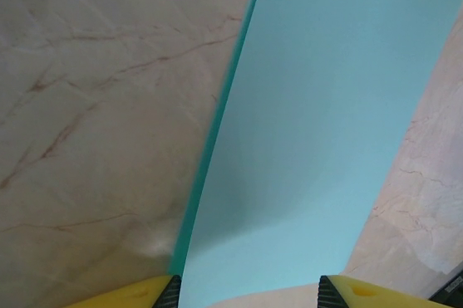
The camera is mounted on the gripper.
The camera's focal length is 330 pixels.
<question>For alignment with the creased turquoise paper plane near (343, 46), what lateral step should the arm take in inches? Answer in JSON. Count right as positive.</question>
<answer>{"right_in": 1}</answer>
